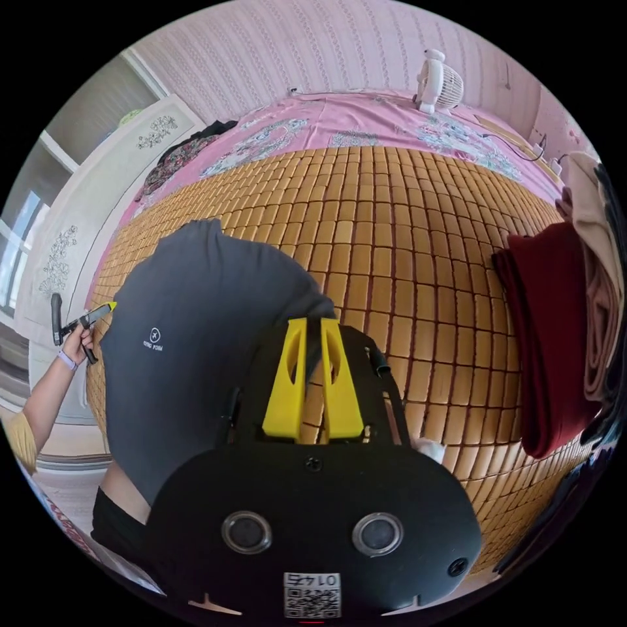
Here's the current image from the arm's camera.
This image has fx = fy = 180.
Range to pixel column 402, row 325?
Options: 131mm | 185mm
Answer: 185mm
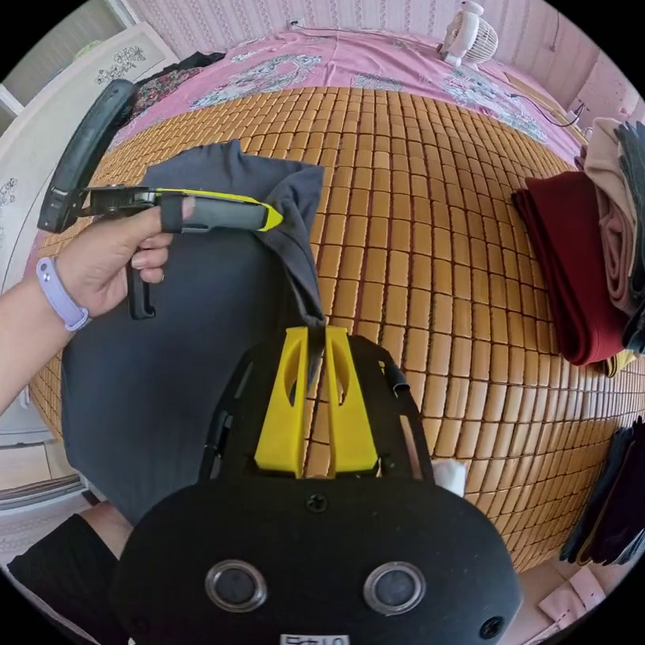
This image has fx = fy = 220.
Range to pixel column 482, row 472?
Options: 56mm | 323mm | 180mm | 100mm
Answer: 180mm
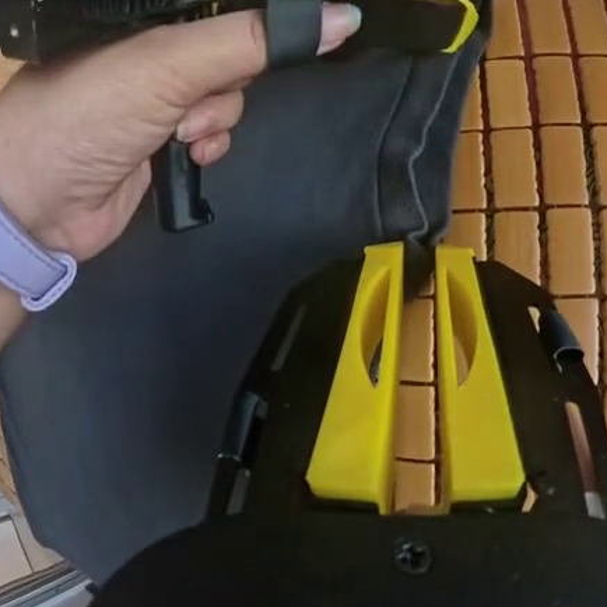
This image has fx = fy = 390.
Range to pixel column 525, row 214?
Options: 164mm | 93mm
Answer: 164mm
